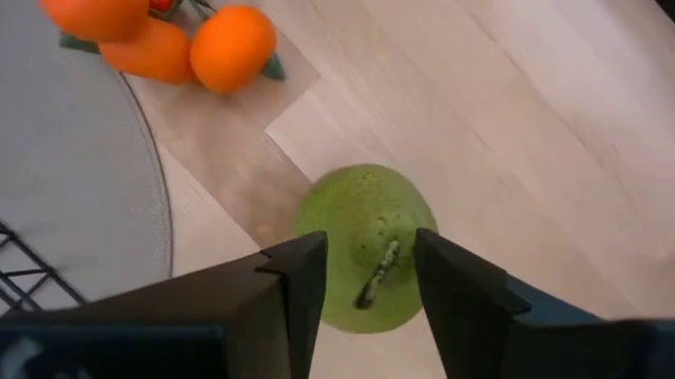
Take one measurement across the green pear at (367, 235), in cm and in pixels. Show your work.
True span ≈ 6.1 cm
Edges: (347, 166), (396, 328)
Span in pixels = √((396 - 347)² + (328 - 166)²) = 169 px
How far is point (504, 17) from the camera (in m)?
0.207
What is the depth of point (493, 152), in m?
0.203
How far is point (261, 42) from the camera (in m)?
0.143
